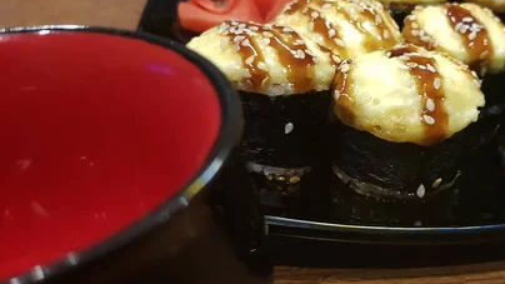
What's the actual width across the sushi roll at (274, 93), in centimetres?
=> 3.6 centimetres
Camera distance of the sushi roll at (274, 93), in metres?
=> 0.372 metres
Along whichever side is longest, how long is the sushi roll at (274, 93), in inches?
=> 2.4 inches
